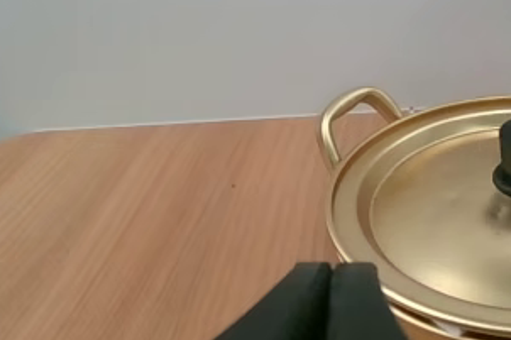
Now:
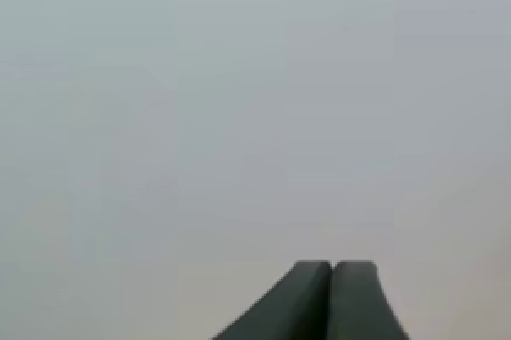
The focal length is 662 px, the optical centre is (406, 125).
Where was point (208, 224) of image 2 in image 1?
out of view
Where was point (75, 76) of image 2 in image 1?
out of view
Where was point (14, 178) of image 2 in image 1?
out of view
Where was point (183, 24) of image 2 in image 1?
out of view
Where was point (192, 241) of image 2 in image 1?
out of view
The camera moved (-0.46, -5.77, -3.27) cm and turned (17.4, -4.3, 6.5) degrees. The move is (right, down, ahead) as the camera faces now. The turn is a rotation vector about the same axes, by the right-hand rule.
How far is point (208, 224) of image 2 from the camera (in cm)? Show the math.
Match in image 1: out of view, so can't triangulate
Depth ≈ 50.5 cm
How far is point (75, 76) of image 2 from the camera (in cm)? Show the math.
Match in image 1: out of view, so can't triangulate
Depth ≈ 47.9 cm
